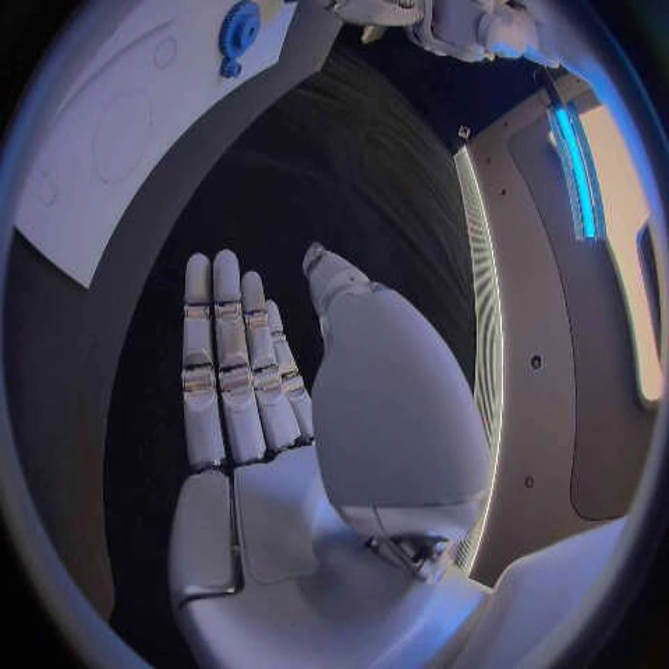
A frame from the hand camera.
For this image, determine the depth of pixel <265, 142>. No need to be exact.
=> 566mm
distance camera pixel <363, 126>
No need to be exact.
=> 855mm
camera distance: pixel <473, 358> less than pixel <418, 296>? Return a boolean.
=> False
Range to pixel <477, 356>? No need to be exact.
=> 1052mm
What's the range from the camera to pixel <365, 229>? No need to be exact.
=> 745mm
